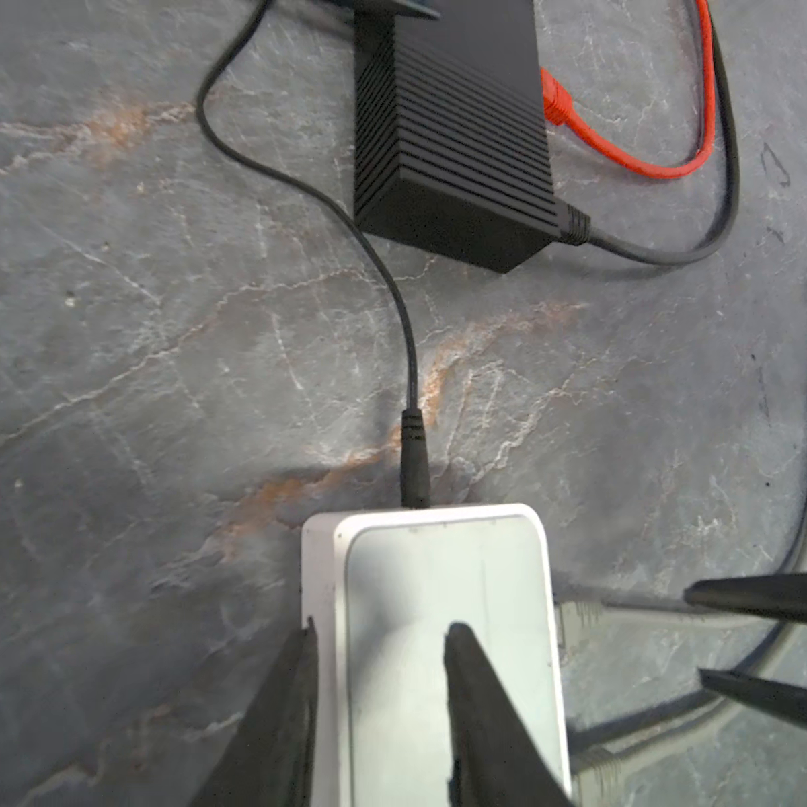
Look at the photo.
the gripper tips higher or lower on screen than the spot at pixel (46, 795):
higher
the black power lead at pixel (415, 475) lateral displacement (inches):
right by 0.5
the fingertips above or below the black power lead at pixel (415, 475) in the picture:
below
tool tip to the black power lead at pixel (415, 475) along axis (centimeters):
4.4
